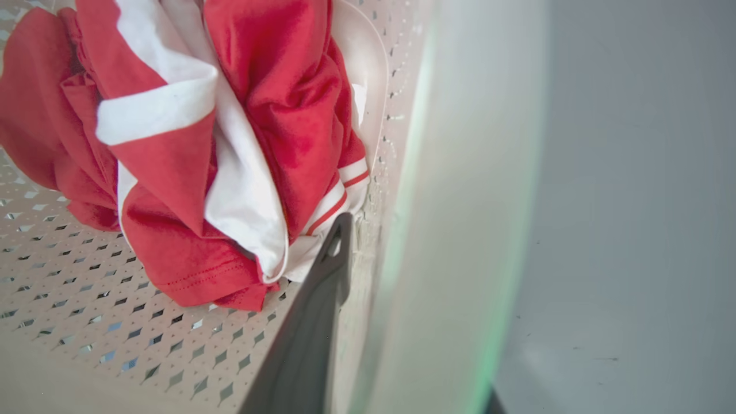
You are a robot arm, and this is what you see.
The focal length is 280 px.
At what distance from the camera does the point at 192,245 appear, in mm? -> 159
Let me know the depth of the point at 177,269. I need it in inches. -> 6.3
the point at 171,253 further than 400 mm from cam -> Nope.
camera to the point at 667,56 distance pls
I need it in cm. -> 31.7
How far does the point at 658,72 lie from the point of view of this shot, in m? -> 0.323
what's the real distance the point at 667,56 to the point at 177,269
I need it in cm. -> 53.8
